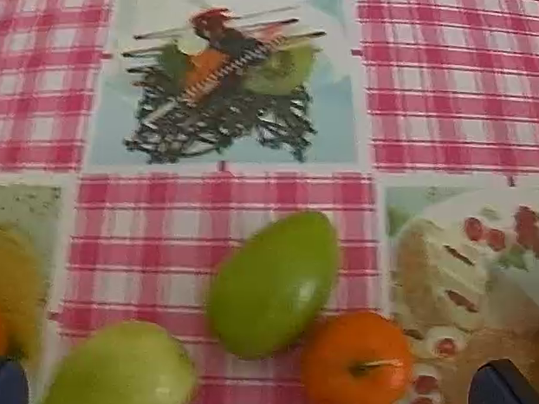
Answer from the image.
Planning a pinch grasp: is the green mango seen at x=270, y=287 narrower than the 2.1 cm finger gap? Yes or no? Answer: no
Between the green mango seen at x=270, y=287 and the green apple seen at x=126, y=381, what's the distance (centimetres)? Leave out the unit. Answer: 5.4
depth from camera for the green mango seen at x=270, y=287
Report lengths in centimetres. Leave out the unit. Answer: 16.6
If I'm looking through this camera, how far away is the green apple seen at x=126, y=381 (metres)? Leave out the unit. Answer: 0.154
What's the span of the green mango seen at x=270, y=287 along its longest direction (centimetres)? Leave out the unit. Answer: 5.2
